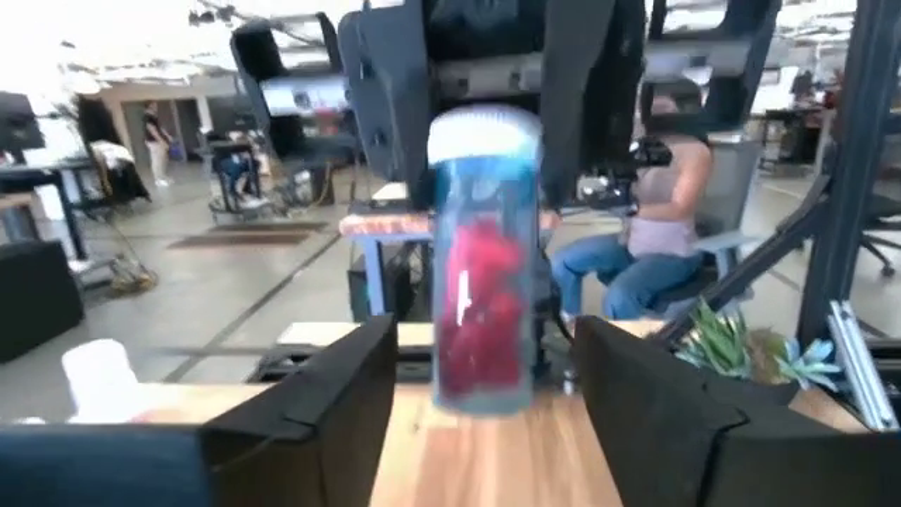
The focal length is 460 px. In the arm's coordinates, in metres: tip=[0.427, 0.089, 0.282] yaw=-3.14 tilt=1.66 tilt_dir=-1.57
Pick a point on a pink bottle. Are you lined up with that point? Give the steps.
Pink bottle: pixel (484, 261)
Where the gripper would land if lowered vertically: (495, 336)
Error right in the picture ≈ -0.002 m
Error up in the picture ≈ -0.002 m
Picture right, in the arm's axes = (cos(yaw), sin(yaw)) = (cos(-3.14), sin(-3.14)) = (-1.000, -0.002)
Picture up, in the arm's axes = (-sin(yaw), cos(yaw)) = (0.002, -1.000)
Move = error right × picture right + error up × picture up = -0.002 × (-1.000, -0.002) + (-0.002) × (0.002, -1.000) = (0.002, 0.002) m
Target = tip + move = (0.427, 0.089) + (0.002, 0.002) = (0.429, 0.091) m
Distance to move = √(0.002² + 0.002²) = 0.003 m
Lined up (within 0.02 m)? 0.003 < 0.02, so yes
